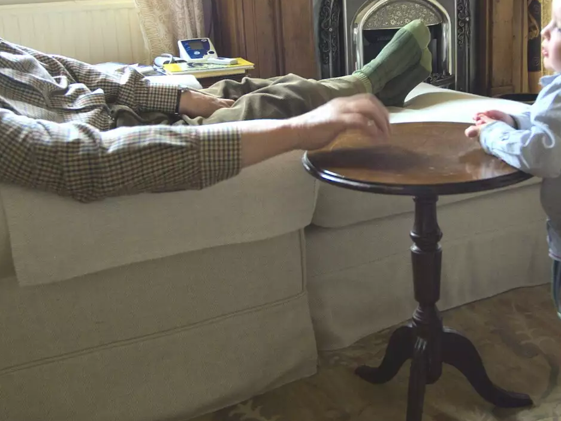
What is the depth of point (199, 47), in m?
2.701
